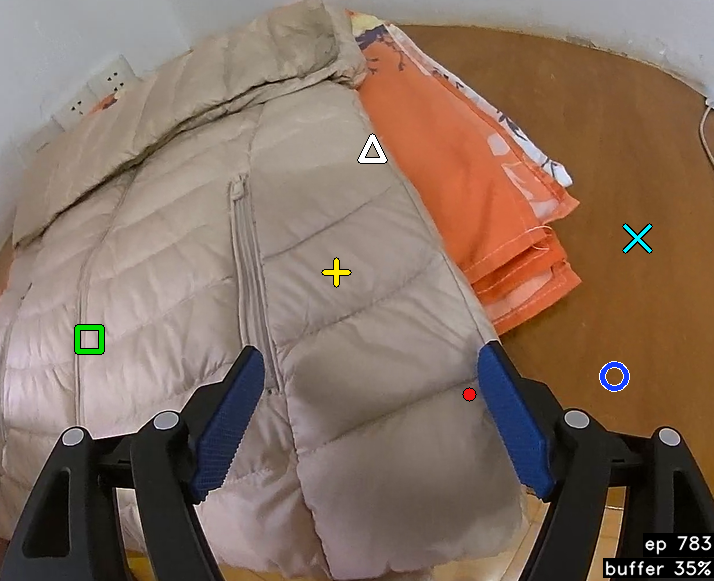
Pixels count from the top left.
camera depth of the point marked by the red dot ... 12 cm
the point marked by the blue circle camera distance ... 13 cm
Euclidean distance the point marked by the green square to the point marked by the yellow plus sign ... 17 cm
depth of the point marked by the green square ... 18 cm
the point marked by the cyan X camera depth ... 16 cm
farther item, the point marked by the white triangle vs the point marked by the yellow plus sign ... the point marked by the white triangle
